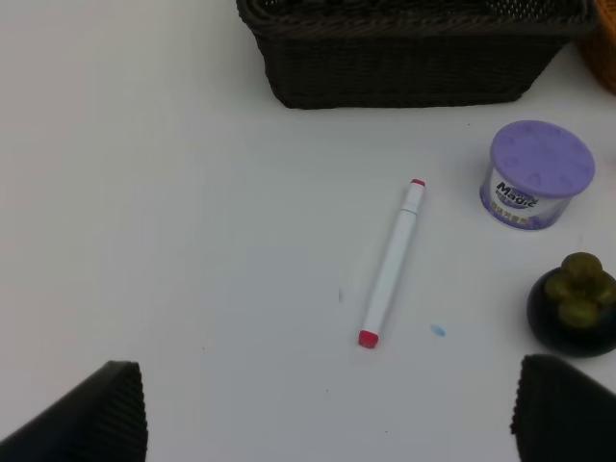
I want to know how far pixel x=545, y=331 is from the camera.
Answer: Roughly 49.2 cm
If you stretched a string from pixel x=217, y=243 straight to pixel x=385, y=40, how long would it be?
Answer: Roughly 25.8 cm
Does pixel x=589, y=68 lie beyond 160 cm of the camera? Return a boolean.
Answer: False
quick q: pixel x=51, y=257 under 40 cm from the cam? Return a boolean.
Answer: False
